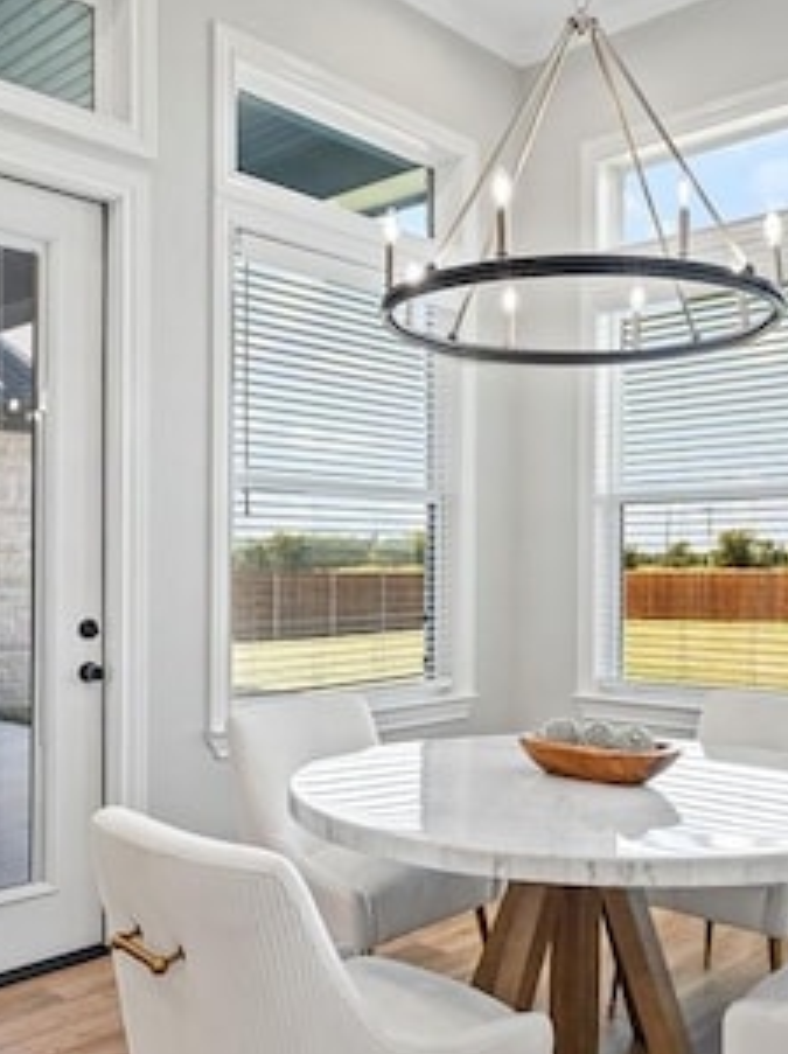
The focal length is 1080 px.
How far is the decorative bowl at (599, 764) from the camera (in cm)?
227.5
